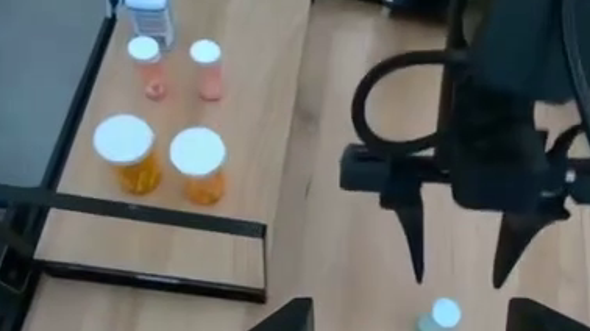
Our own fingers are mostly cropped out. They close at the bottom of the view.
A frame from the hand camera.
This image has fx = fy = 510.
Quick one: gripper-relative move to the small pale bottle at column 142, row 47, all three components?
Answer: left 20.4cm / up 5.7cm / forward 38.3cm
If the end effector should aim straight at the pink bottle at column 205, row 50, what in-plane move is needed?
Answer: left 15.2cm / up 5.4cm
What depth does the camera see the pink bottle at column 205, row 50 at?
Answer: 46.1cm
